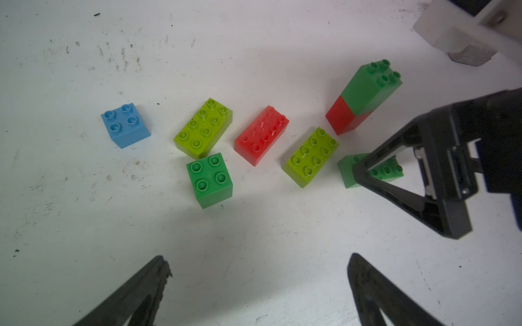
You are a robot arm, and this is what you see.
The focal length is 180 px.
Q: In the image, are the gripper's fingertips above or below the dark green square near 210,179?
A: below
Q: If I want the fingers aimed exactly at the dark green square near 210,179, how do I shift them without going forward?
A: left by 4.0cm, up by 0.4cm
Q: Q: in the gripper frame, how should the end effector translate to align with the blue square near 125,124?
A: left by 13.4cm, up by 3.5cm
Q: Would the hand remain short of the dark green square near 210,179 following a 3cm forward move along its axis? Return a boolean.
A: true
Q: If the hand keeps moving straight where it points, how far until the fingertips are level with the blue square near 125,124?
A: 11.8cm
